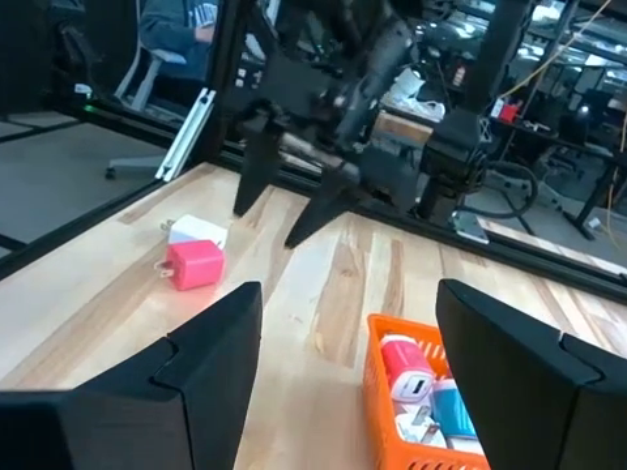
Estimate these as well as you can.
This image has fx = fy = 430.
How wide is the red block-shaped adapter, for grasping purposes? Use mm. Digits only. 50
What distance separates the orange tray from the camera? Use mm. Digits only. 236
